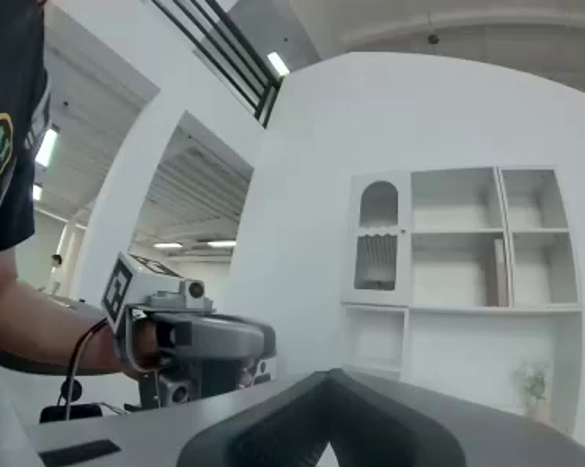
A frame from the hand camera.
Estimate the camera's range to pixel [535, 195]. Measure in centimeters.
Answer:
86.2 cm.
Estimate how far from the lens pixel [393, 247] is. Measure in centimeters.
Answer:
96.9 cm.
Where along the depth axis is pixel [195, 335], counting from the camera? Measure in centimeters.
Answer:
18.3 cm.
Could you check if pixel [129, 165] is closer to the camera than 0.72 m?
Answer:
No.
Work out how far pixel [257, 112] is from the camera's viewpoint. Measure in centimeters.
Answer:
245.2 cm.
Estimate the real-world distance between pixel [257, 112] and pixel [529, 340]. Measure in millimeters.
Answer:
2891 mm.
